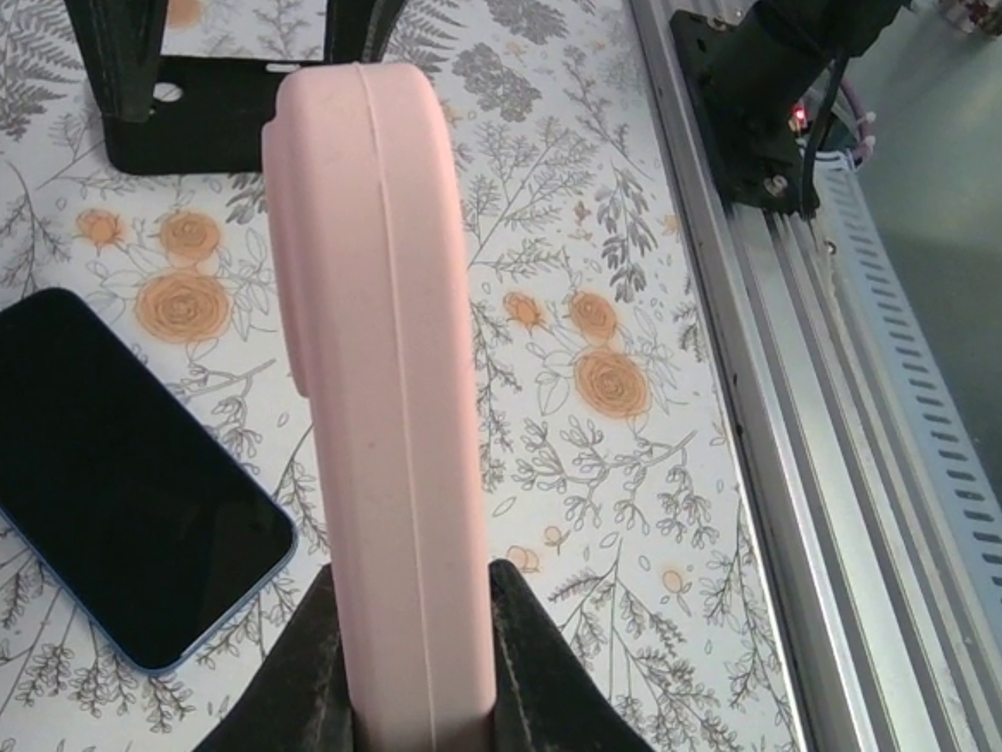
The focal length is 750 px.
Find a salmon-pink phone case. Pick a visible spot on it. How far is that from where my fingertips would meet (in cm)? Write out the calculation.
Where the fingertips would meet: at (421, 606), depth ≈ 9.5 cm
Salmon-pink phone case: at (365, 228), depth ≈ 5.4 cm
Ahead = object depth - fingertip depth = 5.4 - 9.5 = -4.1 cm
Right of the fingertips ≈ -0.5 cm
Down from the fingertips ≈ -4.2 cm
Straight-line distance = √(ahead² + right² + down²) = √((-4.1)² + (-0.5)² + (-4.2)²) = 5.9 cm
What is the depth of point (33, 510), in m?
0.253
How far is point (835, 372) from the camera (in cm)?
40.7
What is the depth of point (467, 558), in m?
0.062
